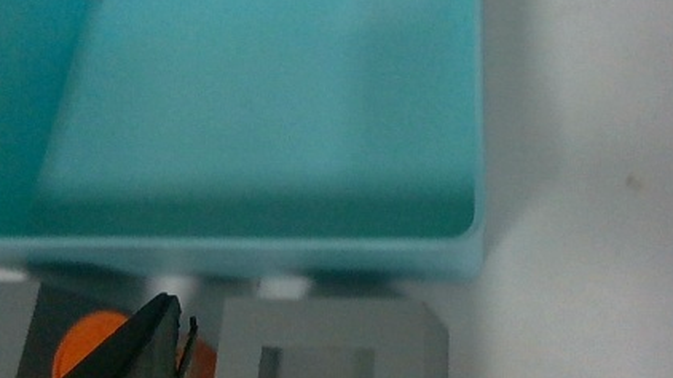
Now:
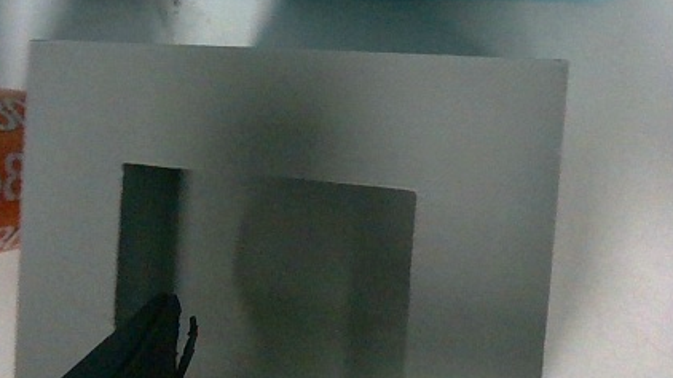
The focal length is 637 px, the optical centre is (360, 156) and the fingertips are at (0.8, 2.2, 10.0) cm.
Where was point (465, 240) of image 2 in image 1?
[394, 367]
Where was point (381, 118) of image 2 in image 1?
[360, 322]
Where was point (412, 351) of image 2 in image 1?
out of view
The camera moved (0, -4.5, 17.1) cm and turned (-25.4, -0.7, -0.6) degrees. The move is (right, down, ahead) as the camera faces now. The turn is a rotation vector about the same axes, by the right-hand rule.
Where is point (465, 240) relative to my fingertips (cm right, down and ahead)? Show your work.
In image 1: (394, 367)
Lens distortion: small
Corrected for the turn = (394, 367) rotated by (25.4, 0.7, 0.6) degrees = (400, 77)
Disparity in y = 77 - 240 = -163 px
Pixels from centre = 77 - 156 = -79 px
Depth = (focal length * move down - pixels from centre * move ahead) / disparity = (637 * (-4.5) - (-79) * 17.1) / (-163) = (-2866.5 - (-1350.9)) / (-163) = -1515.6 / (-163) = 9.3 cm
Right of the camera = (x - centre x) * depth / focal length = (465 - 360) * 9.3 / 637 = 1.5 cm
Down from the camera = (y - centre y) * depth / focal length = (240 - 156) * 9.3 / 637 = 1.2 cm
Offset = (right, down, depth) - fingertips = (1.5, 1.2, 9.3) - (0.8, 2.2, 10.0) = (0.7, -1.0, -0.7) cm
Is that point where the fingertips would close? maybe
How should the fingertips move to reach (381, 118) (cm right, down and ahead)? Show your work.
In image 1: (360, 322)
Lens distortion: small
Corrected for the turn = (360, 322) rotated by (25.4, 0.7, 0.6) degrees = (368, 35)
Disparity in y = 35 - 118 = -83 px
Pixels from centre = 35 - 156 = -121 px
Depth = (focal length * move down - pixels from centre * move ahead) / disparity = (637 * (-4.5) - (-121) * 17.1) / (-83) = (-2866.5 - (-2069.1)) / (-83) = -797.4 / (-83) = 9.6 cm
Right of the camera = (x - centre x) * depth / focal length = (381 - 360) * 9.6 / 637 = 0.3 cm
Down from the camera = (y - centre y) * depth / focal length = (118 - 156) * 9.6 / 637 = -0.6 cm
Offset = (right, down, depth) - fingertips = (0.3, -0.6, 9.6) - (0.8, 2.2, 10.0) = (-0.5, -2.8, -0.4) cm
Is that point where the fingertips would close? no
